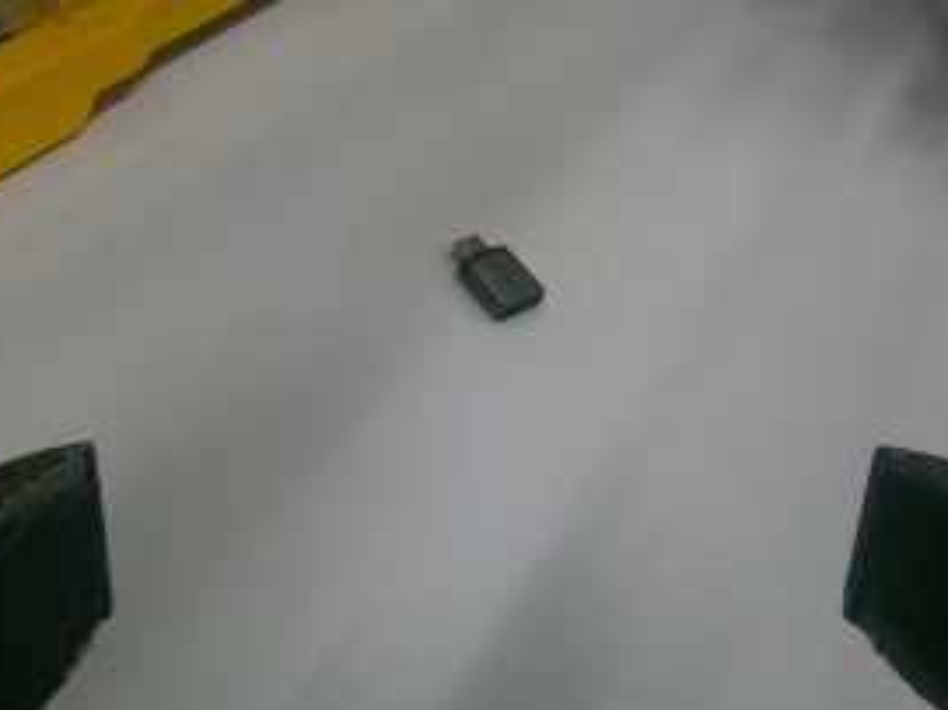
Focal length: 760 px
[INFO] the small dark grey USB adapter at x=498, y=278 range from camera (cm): 19.8
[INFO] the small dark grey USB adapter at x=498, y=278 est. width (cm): 1.5
